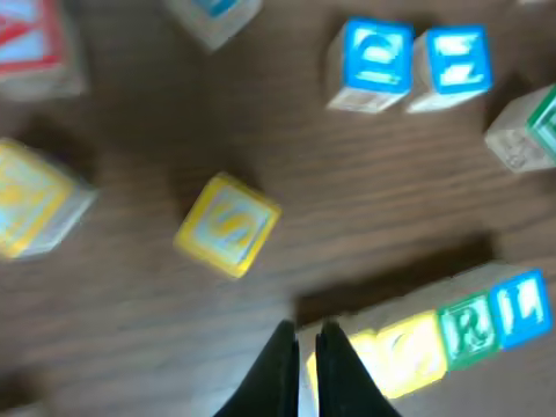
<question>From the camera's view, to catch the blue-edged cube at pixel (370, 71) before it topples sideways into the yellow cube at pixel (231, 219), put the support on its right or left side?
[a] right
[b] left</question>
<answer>b</answer>
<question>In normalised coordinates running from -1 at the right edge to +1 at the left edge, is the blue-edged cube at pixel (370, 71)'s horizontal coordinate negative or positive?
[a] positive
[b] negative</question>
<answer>b</answer>
